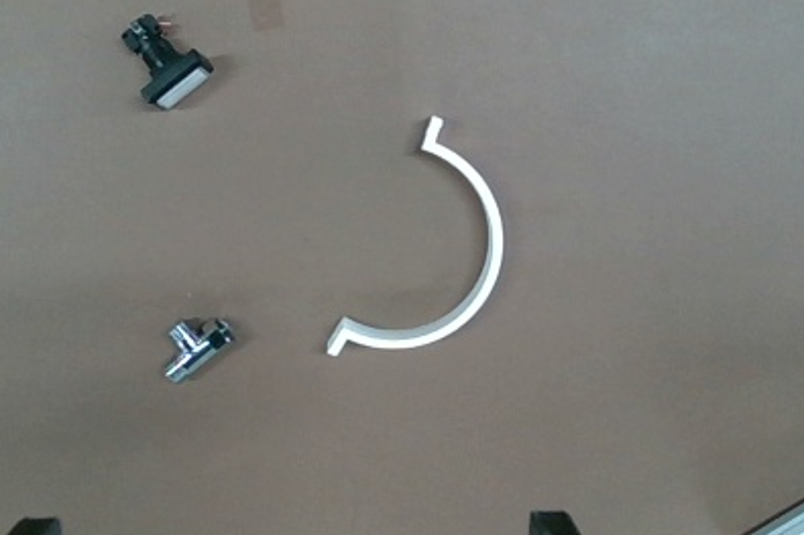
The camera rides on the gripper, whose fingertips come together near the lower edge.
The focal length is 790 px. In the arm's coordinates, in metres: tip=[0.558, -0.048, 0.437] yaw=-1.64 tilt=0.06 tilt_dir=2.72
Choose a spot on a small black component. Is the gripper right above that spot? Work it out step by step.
Small black component: pixel (178, 72)
Going straight down, the gripper lands at: (348, 235)
Offset right in the image ≈ -0.119 m
Offset up in the image ≈ 0.123 m
Image right, in the arm's axes = (cos(yaw), sin(yaw)) = (cos(-1.64), sin(-1.64)) = (-0.069, -0.998)
Image up, in the arm's axes = (-sin(yaw), cos(yaw)) = (0.998, -0.069)
Move = offset right × image right + offset up × image up = -0.119 × (-0.069, -0.998) + 0.123 × (0.998, -0.069) = (0.131, 0.110) m
Target = tip + move = (0.558, -0.048) + (0.131, 0.110) = (0.689, 0.062) m
Length of the move = √(0.131² + 0.110²) = 0.171 m
Lined up (within 0.02 m)? 0.171 ≥ 0.02, so no
